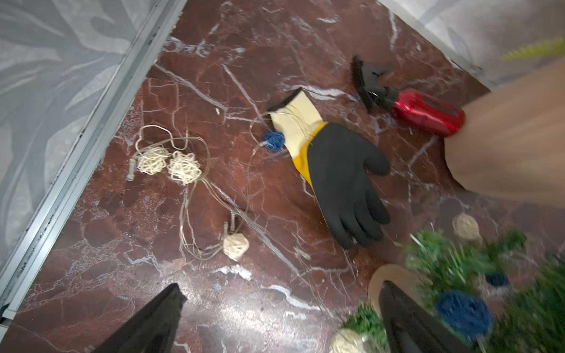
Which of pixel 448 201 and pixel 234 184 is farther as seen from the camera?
pixel 448 201

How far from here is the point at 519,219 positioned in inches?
16.63

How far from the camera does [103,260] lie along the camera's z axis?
0.816 feet

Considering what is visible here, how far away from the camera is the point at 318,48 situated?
1.063ft

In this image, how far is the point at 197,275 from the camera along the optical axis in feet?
0.901

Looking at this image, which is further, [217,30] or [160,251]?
[217,30]

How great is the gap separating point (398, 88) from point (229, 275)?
394mm

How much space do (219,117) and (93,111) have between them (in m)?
0.185

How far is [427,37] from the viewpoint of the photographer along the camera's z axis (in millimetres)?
377

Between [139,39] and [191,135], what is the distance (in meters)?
0.165

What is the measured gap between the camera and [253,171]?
29.6 cm

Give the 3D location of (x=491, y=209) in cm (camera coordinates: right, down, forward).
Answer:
(40.4, 5.9, 40.5)

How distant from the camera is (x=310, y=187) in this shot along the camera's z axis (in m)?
0.316

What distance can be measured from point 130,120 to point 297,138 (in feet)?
0.732

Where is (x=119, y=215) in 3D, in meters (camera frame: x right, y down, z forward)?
(-0.207, 0.047, 0.254)

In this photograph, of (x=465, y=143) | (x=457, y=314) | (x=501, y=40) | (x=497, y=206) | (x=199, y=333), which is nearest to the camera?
(x=457, y=314)

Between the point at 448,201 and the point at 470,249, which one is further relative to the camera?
the point at 448,201

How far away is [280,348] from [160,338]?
285 mm

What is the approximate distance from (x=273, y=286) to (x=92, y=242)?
0.241 meters

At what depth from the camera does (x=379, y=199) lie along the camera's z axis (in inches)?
12.80

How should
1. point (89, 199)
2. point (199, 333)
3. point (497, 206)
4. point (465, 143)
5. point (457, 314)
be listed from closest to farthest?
point (457, 314) → point (89, 199) → point (199, 333) → point (465, 143) → point (497, 206)

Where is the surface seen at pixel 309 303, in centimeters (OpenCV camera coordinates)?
(4.1, 18.1, 31.2)

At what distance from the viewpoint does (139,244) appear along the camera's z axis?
10.19 inches
